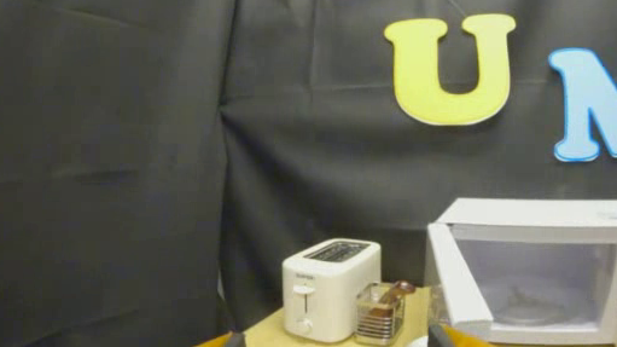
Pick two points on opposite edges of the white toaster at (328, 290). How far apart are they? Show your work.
Actual size ≈ 14.4 cm
Opposite edges: (283, 290), (360, 290)
Size in the image = 360 - 283 = 77 px
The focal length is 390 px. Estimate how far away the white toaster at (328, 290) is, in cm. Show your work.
Depth = focal length * actual size / size in the image = 390 * 14.4 / 77 = 72.9 cm
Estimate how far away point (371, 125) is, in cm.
100.6
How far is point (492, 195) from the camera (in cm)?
91.9
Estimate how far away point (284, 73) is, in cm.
109.8
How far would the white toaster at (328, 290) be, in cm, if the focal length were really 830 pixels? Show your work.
Depth = focal length * actual size / size in the image = 830 * 14.4 / 77 = 155.2 cm
